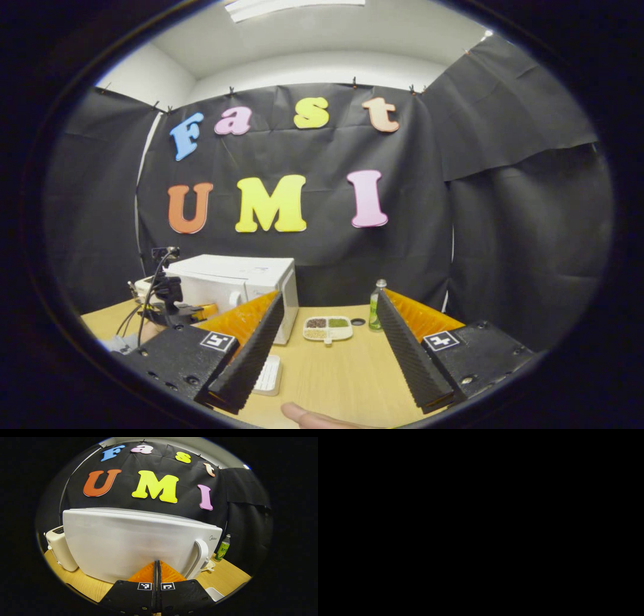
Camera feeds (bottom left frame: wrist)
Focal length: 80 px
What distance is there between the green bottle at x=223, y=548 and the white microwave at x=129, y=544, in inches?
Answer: Roughly 19.6 inches.
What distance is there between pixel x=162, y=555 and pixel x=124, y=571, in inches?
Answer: Roughly 3.5 inches.
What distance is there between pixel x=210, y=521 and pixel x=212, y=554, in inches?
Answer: Roughly 25.6 inches.
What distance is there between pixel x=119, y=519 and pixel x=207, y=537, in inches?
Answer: Roughly 6.9 inches.
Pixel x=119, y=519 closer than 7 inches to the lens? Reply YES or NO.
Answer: YES.
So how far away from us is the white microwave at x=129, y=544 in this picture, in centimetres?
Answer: Roughly 11.8 centimetres.
